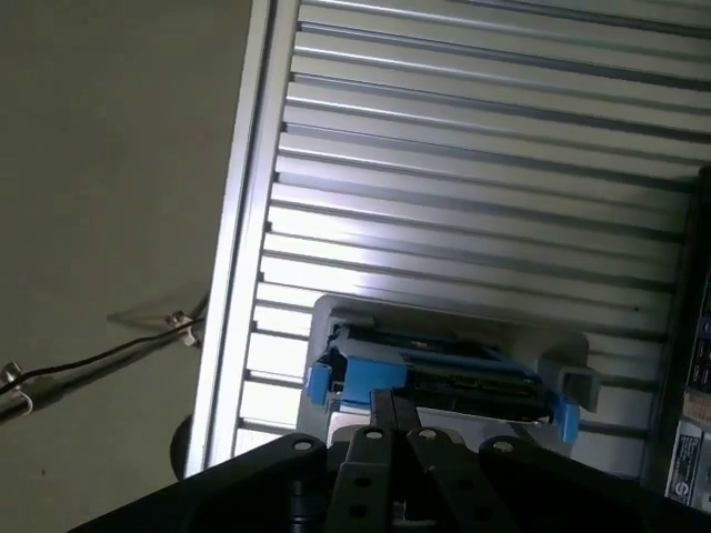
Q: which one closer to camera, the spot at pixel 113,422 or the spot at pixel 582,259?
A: spot at pixel 582,259
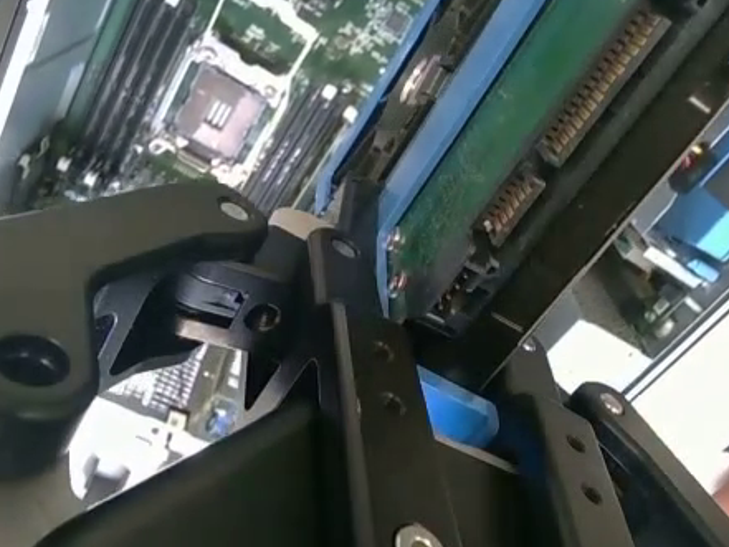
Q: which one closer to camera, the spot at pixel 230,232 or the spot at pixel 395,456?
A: spot at pixel 395,456
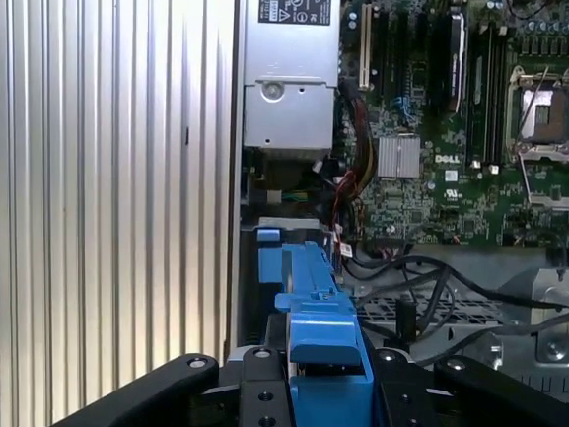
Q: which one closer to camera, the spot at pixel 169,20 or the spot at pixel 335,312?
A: spot at pixel 335,312
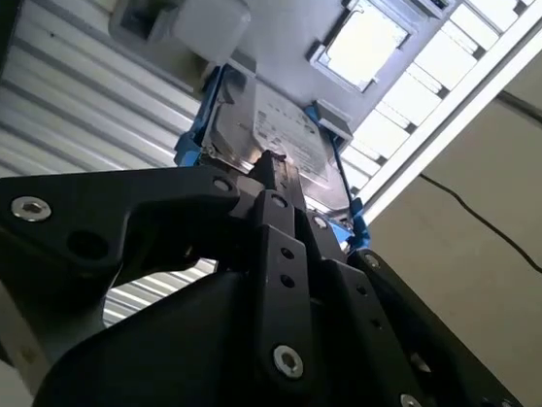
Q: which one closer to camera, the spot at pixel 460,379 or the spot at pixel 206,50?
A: spot at pixel 460,379
